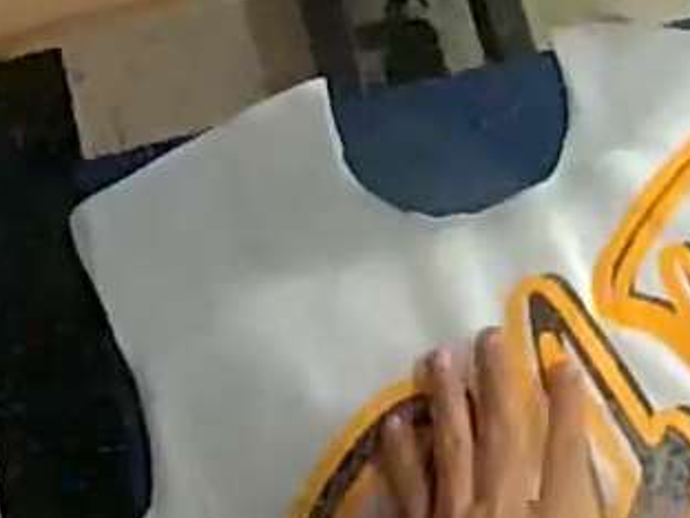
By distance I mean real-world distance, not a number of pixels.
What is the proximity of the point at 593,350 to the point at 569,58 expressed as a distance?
153 millimetres

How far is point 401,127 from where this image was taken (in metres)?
0.65

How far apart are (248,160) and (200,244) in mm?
51

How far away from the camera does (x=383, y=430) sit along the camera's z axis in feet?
1.90

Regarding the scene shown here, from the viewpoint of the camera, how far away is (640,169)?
61.2 cm

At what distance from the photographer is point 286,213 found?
62.8 cm

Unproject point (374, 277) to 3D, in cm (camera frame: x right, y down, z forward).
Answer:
(1.5, 0.9, 61.0)

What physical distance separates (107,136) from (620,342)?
0.37 metres

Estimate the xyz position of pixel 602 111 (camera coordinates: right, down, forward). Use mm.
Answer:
(128, -73, 625)

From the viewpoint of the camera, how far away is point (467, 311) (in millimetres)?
598

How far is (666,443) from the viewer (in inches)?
22.33

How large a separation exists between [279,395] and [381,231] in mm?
98

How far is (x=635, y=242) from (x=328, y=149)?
0.16 meters

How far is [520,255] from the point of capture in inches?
23.90

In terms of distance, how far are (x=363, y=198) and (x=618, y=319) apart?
0.459 ft

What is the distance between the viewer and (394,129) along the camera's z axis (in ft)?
2.12

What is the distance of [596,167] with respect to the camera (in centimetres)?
61.6

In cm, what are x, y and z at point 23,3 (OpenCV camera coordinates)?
(-4.9, -3.9, 20.1)
